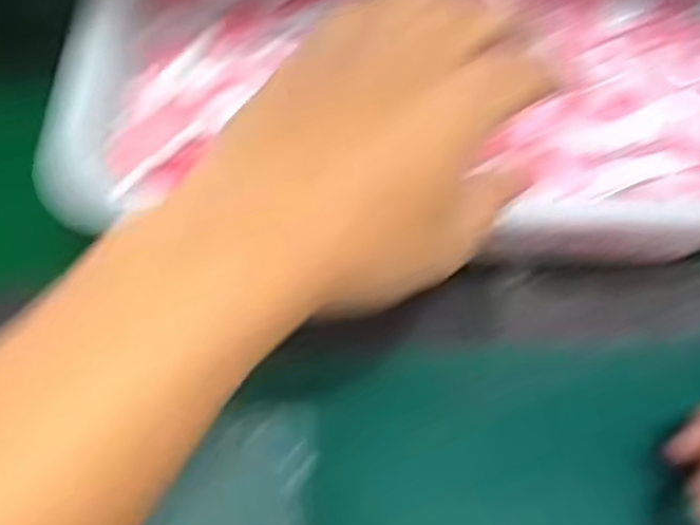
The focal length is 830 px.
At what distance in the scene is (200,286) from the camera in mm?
218

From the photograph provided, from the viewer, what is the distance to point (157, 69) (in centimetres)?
46.1

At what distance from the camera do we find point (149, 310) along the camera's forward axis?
211 millimetres

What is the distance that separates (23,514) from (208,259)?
74 mm

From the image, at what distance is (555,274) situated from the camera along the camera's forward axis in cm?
43.9

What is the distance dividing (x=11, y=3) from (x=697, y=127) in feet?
2.197

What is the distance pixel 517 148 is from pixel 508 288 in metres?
0.076

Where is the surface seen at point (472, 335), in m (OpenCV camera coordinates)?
(0.064, 0.038, 0.444)

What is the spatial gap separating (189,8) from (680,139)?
292 millimetres

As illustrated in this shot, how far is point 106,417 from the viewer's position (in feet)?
0.653

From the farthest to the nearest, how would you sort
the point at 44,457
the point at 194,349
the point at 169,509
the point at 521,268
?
1. the point at 521,268
2. the point at 169,509
3. the point at 194,349
4. the point at 44,457

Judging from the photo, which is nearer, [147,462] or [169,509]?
[147,462]

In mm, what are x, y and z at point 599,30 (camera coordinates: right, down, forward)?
(134, -125, 444)

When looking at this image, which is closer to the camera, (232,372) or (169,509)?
(232,372)

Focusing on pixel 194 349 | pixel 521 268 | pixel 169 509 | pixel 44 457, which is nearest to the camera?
pixel 44 457

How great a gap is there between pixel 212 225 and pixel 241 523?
18.1 centimetres

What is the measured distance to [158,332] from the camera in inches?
8.26

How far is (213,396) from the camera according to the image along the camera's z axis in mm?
217

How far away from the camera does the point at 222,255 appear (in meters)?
0.222

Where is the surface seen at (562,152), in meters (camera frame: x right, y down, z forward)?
(0.104, -0.054, 0.408)

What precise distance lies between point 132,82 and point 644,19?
281mm

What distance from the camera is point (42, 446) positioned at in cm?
19.2

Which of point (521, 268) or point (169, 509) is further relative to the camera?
point (521, 268)
